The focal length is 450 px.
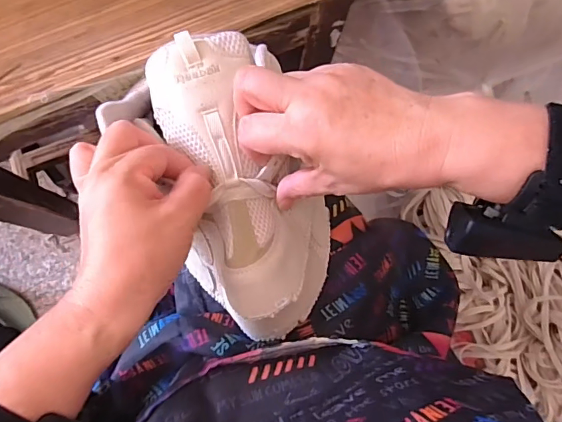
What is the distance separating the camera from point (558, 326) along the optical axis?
2.037 ft

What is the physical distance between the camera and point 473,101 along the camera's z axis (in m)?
0.26

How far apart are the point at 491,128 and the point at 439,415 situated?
15.1 centimetres

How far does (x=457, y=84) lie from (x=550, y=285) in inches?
12.37

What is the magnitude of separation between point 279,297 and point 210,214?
0.259 ft

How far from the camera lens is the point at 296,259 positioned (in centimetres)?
33.0

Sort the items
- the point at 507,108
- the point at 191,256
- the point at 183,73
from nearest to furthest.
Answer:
1. the point at 507,108
2. the point at 183,73
3. the point at 191,256

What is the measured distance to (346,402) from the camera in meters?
0.26

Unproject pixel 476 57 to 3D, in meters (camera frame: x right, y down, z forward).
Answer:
(0.247, -0.194, 0.567)

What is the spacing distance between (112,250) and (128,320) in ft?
0.13

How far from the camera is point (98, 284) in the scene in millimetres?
241

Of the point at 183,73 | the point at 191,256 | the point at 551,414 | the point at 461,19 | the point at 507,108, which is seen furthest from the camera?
the point at 551,414

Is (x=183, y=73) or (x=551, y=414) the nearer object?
(x=183, y=73)

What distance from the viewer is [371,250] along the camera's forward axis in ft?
1.23

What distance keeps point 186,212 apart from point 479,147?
17.2cm

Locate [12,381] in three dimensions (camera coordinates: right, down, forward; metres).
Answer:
(-0.133, 0.084, 0.222)

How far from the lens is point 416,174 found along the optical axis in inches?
10.17

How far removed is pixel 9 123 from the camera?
1.150 ft

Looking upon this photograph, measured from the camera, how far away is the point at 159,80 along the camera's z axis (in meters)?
0.31

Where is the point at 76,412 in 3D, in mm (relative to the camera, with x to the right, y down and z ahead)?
(-111, 109, 242)

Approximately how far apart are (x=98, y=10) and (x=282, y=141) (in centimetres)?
20.6

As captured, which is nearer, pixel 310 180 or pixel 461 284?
pixel 310 180

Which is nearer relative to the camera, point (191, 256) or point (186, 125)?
point (186, 125)
